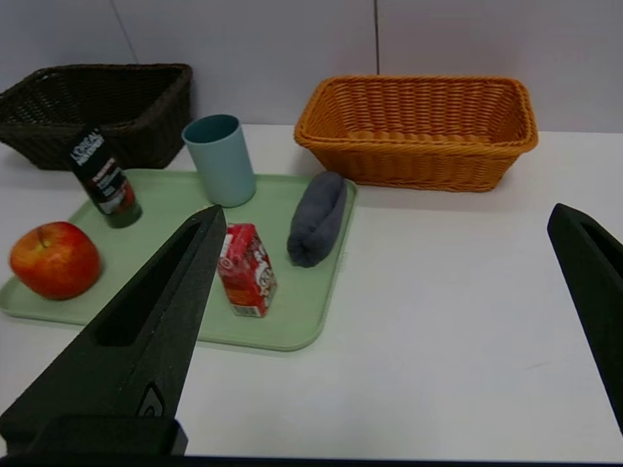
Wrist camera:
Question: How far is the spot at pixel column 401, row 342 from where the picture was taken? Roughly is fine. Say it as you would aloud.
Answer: thirty-nine centimetres

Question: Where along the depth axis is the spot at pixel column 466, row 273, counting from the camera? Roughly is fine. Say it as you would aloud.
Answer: forty-four centimetres

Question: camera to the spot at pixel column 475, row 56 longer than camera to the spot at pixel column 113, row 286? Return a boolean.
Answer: true

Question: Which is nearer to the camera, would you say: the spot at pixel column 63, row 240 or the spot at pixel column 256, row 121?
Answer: the spot at pixel column 63, row 240

